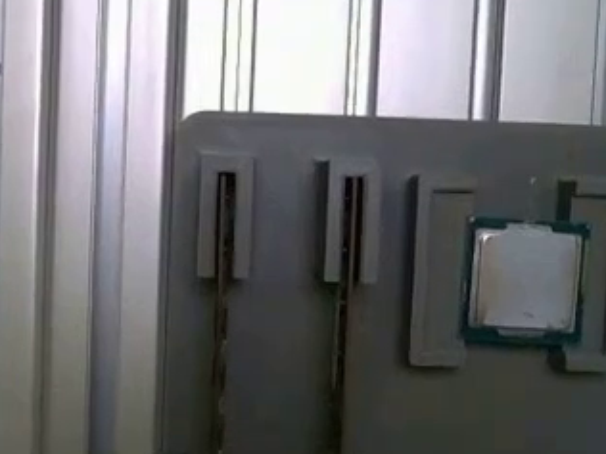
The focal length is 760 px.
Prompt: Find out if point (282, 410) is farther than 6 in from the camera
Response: yes

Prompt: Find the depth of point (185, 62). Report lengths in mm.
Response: approximately 238 mm

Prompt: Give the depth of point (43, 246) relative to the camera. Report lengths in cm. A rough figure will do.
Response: approximately 24 cm

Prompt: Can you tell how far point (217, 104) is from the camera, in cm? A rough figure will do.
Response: approximately 24 cm

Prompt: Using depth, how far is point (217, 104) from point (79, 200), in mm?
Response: approximately 53 mm

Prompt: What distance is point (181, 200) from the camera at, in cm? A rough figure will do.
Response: approximately 23 cm

